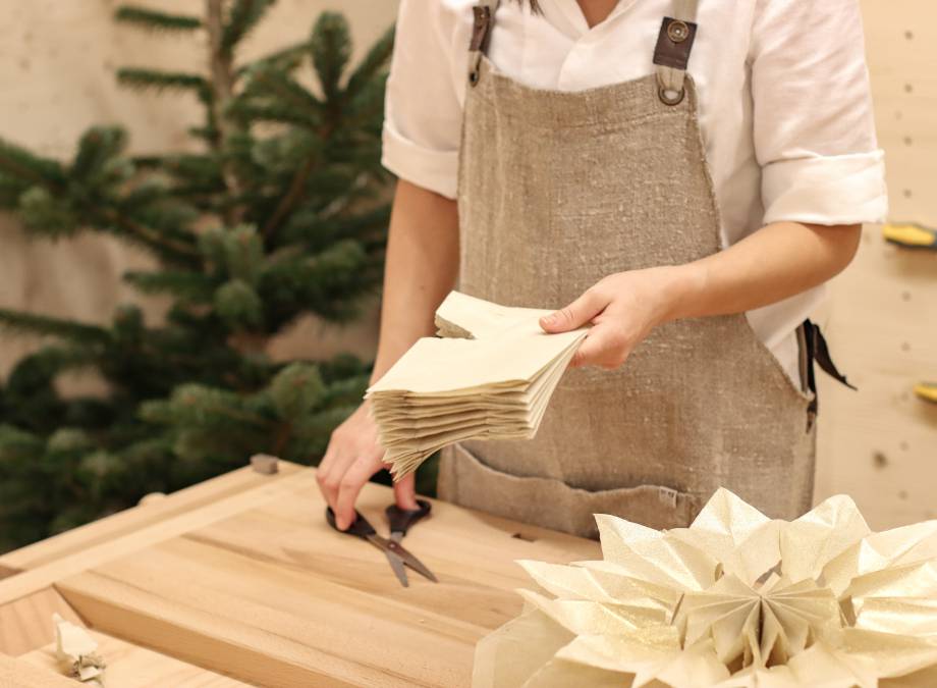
- Before I go further, how long is the white shirt cuff at pixel (826, 190), in m?
= 0.13
- narrower than 0.2m, the scissors? (yes/no)
= yes
- Length of the apron pocket (longest side), in m?
= 0.31
